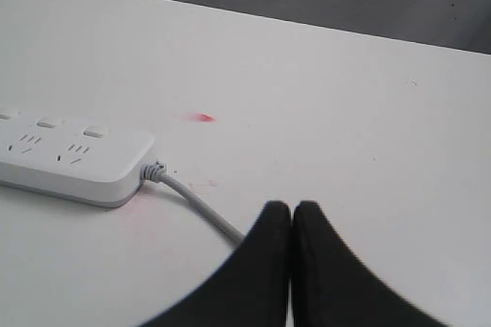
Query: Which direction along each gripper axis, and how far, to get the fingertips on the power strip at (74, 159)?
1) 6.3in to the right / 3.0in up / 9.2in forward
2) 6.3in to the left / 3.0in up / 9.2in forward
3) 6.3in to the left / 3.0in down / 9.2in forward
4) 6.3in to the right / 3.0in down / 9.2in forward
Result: 3
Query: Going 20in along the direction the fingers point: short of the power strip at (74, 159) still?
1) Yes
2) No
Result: 2
